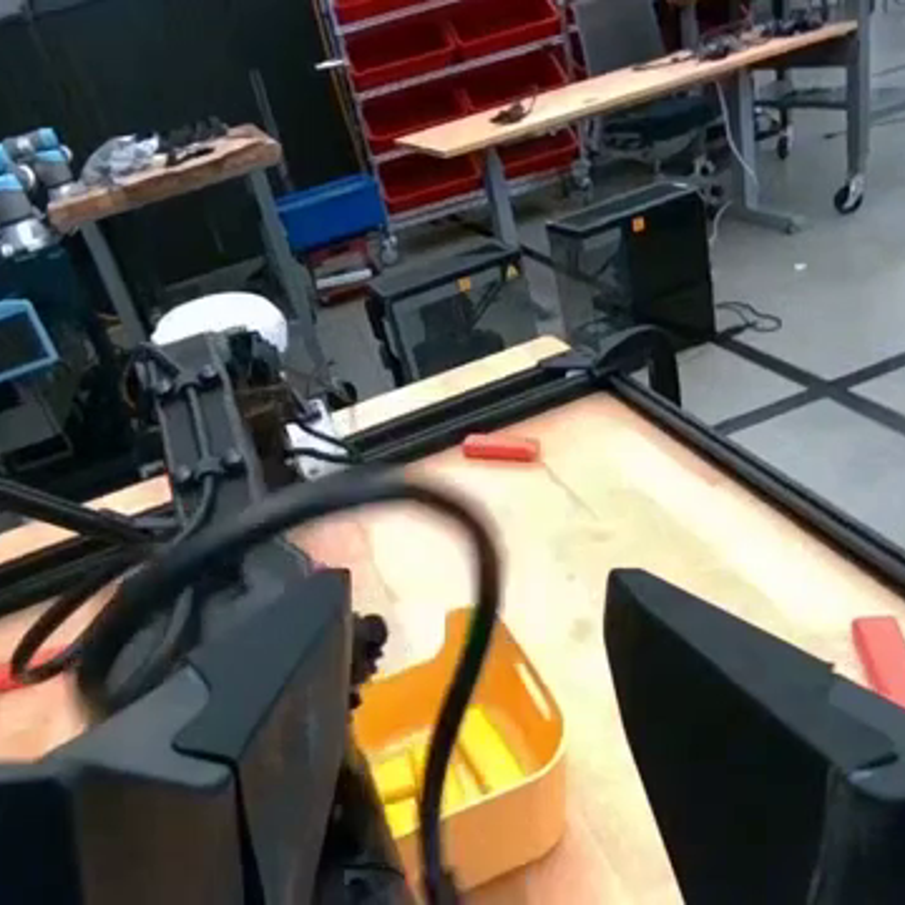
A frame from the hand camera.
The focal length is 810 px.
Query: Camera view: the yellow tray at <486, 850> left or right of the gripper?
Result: Right, that's it.
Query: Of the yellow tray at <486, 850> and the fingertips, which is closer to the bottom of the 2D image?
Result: The yellow tray at <486, 850> is closer to the bottom edge than the fingertips.
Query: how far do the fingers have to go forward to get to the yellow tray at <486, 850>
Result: 20.8 centimeters or so.
